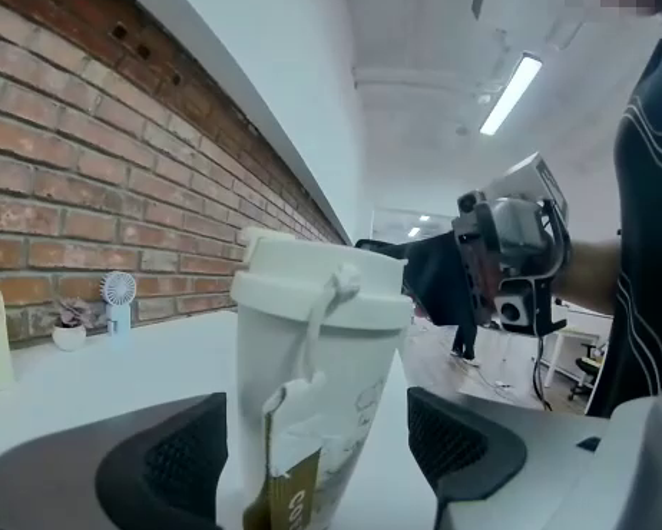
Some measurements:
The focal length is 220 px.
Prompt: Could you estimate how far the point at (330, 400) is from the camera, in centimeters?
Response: 5.8 centimeters.

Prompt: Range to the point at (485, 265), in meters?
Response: 0.173 meters.

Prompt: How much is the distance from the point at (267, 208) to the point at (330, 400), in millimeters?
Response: 982 millimeters.

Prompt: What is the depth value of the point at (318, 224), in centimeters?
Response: 179.1 centimeters.

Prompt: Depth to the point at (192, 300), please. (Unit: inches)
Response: 22.0 inches.

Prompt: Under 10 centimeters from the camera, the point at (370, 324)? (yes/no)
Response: Yes.

